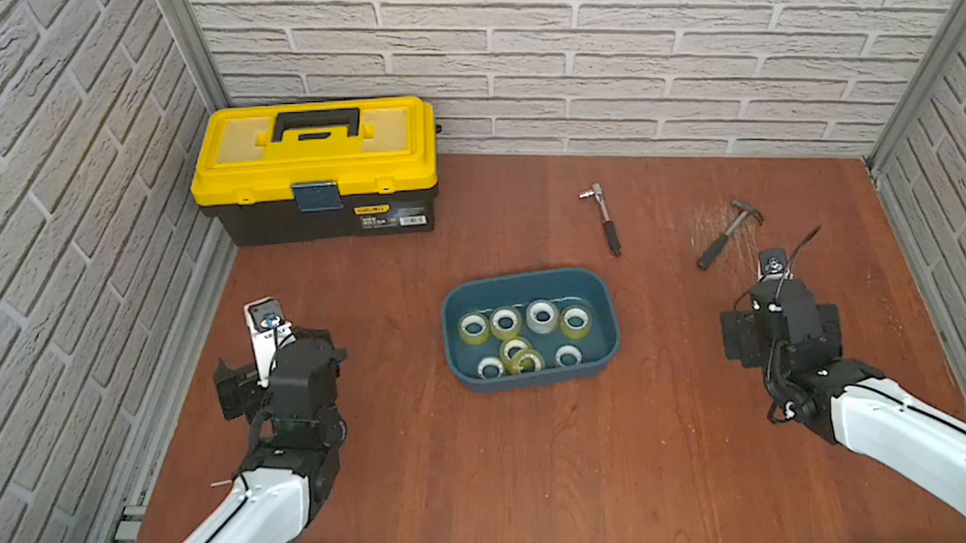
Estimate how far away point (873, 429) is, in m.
0.588
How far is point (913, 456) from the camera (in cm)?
54.7
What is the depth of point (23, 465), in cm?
73.2
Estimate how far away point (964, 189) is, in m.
1.035
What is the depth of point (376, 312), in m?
1.030
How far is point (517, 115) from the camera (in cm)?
120.3
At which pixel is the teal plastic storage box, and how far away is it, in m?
(507, 331), 0.978 m
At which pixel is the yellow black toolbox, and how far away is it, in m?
(275, 171), 0.988 m
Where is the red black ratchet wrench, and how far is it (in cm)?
(612, 236), 111.0 cm
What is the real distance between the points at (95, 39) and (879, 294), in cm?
117.7
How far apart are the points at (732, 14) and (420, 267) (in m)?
0.636
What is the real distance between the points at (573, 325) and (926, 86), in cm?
71.2
